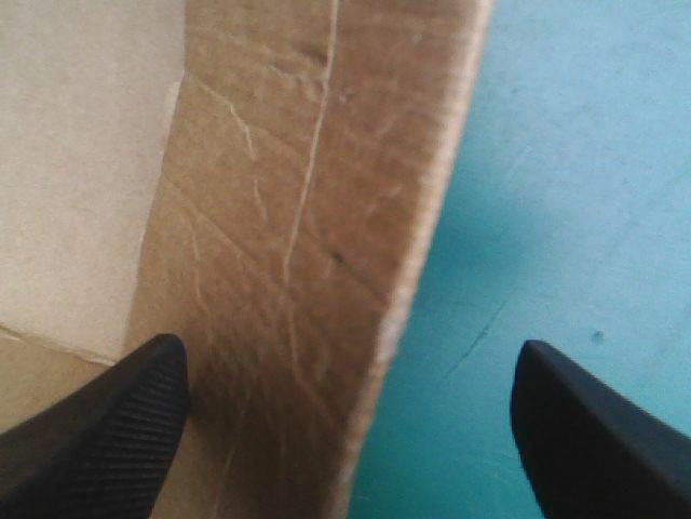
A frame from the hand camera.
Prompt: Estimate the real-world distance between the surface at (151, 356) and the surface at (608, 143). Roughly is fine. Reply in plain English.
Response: Going straight from the surface at (151, 356) to the surface at (608, 143) covers 146 mm.

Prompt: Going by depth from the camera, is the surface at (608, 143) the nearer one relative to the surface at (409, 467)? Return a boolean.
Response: true

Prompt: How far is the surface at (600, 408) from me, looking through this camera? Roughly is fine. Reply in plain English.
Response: Judging by eye, the surface at (600, 408) is 90 mm from the camera.

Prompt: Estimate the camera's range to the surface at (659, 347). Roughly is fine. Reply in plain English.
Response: Relative to the camera, the surface at (659, 347) sits at a depth of 177 mm.

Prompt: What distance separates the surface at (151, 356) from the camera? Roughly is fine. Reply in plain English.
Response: The surface at (151, 356) is at a depth of 104 mm.

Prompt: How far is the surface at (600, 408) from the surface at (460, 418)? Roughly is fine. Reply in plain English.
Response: Between the surface at (600, 408) and the surface at (460, 418), the distance is 111 mm.

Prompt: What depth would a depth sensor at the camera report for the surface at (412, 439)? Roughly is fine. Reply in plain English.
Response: From the viewpoint of this photo, the surface at (412, 439) is 199 mm away.

